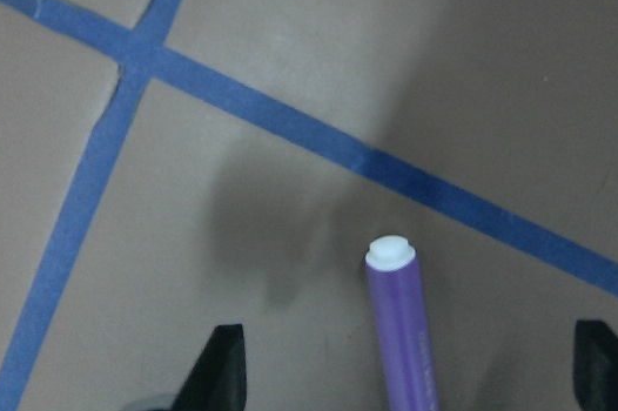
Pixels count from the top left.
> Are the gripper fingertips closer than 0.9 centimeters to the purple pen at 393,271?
No
